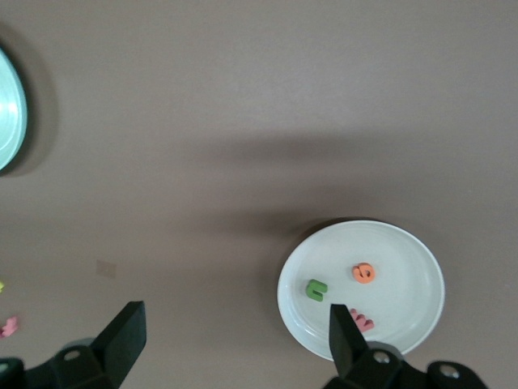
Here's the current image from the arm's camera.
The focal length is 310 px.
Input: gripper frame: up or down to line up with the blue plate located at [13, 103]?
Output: For pointing at the blue plate located at [13, 103], the required vertical shift in the gripper's own frame is up.
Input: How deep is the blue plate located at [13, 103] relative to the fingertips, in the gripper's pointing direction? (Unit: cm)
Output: Along the gripper's pointing direction, the blue plate located at [13, 103] lies ahead of the fingertips by 24.7 cm.
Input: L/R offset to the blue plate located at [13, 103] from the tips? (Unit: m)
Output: For the fingers to line up with the blue plate located at [13, 103], the hand should shift 0.298 m left.
